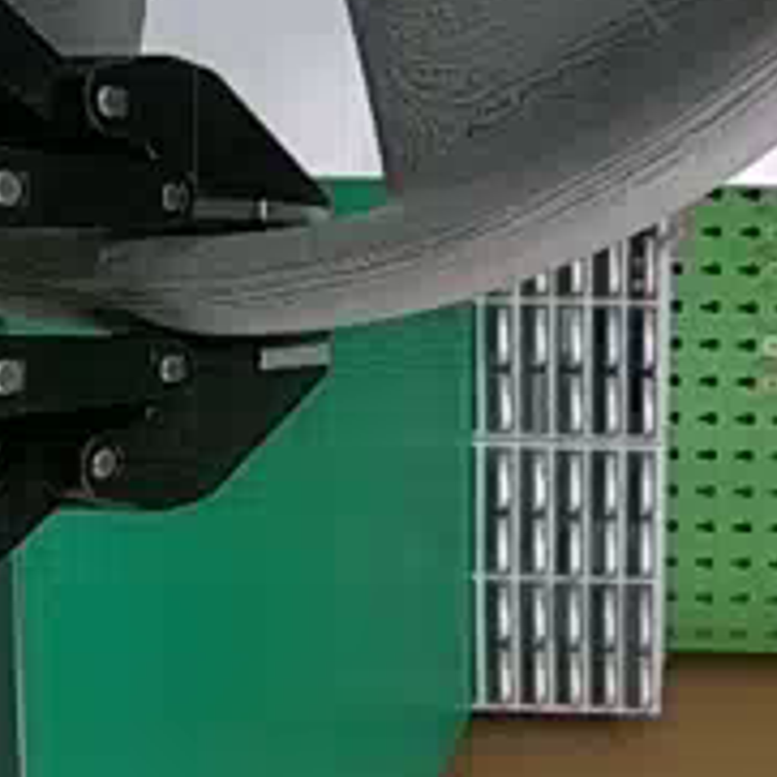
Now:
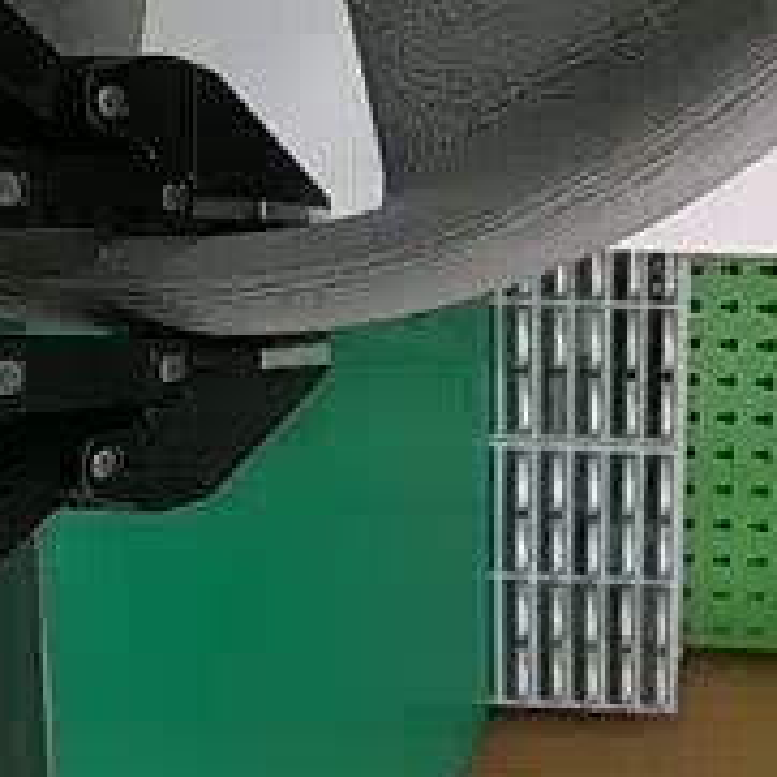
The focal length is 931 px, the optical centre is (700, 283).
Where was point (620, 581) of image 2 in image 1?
[602, 581]
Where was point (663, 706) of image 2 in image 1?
[647, 708]
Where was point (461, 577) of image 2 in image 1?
[444, 578]
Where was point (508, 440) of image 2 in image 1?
[490, 439]
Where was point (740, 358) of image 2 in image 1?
[721, 357]
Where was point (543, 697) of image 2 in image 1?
[525, 700]
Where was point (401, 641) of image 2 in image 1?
[380, 634]
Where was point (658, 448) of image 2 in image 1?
[640, 445]
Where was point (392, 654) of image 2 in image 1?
[371, 646]
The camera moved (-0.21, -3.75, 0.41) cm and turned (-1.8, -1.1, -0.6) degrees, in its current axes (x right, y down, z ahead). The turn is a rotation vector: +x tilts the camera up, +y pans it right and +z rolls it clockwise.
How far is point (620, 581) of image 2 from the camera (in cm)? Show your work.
Match in image 1: (602, 581)
Lens distortion: small
With the camera's turn undone = (602, 581) rotated by (1.8, 1.1, 0.6) degrees = (618, 548)
Disparity in y = 548 − 581 = -33 px
Pixels from centre = 548 − 283 = 265 px
Depth = (focal length × move down − pixels from centre × move ahead) ÷ disparity = (931 × (-3.75) − 265 × 0.41) ÷ (-33) = (-3491.25 − 108.65) ÷ (-33) = -3599.9 ÷ (-33) = 109.1 cm
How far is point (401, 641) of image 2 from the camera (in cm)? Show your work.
Match in image 1: (380, 634)
Lens distortion: small
With the camera's turn undone = (380, 634) rotated by (1.8, 1.1, 0.6) degrees = (400, 596)
Disparity in y = 596 − 641 = -45 px
Pixels from centre = 596 − 283 = 313 px
Depth = (focal length × move down − pixels from centre × move ahead) ÷ disparity = (931 × (-3.75) − 313 × 0.41) ÷ (-45) = (-3491.25 − 128.33) ÷ (-45) = -3619.58 ÷ (-45) = 80.4 cm
